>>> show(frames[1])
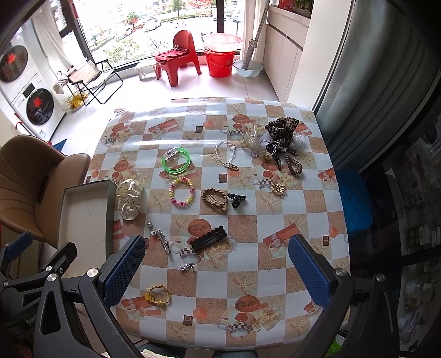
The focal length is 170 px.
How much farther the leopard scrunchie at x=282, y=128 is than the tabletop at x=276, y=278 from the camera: 11.0 cm.
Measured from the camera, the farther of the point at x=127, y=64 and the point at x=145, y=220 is the point at x=127, y=64.
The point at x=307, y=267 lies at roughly 8.1 cm from the camera.
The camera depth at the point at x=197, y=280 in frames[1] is 32.5 cm.
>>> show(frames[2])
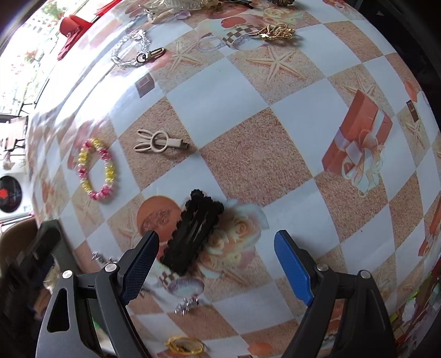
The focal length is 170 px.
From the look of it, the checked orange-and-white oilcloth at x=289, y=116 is 11.3 cm from the camera.
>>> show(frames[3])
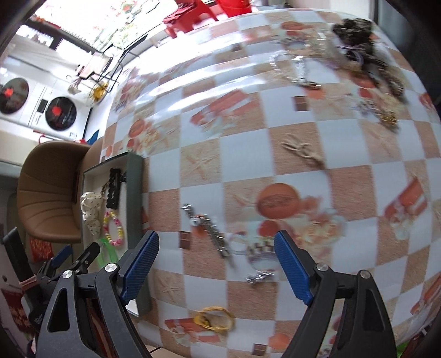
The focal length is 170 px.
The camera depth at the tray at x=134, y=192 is 25.6 cm.
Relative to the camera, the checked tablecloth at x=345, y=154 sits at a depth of 15.8 cm.
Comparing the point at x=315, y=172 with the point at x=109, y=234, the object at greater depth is the point at x=109, y=234.
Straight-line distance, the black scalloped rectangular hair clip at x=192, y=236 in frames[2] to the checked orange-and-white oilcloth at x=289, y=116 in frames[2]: 12.2 cm.
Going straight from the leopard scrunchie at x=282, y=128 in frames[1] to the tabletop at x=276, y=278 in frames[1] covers 38.5 cm.
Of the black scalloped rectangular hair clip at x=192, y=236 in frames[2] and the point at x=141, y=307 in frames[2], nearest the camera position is the black scalloped rectangular hair clip at x=192, y=236 in frames[2].
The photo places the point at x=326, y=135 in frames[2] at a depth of 10.8 cm.
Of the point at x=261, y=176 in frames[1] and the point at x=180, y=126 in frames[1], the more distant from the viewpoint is the point at x=180, y=126 in frames[1].
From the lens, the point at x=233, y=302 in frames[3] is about 18.6 cm away.
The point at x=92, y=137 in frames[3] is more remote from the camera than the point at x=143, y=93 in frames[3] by 116.0 cm.
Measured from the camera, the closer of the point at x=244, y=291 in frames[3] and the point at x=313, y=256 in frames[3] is the point at x=313, y=256 in frames[3].
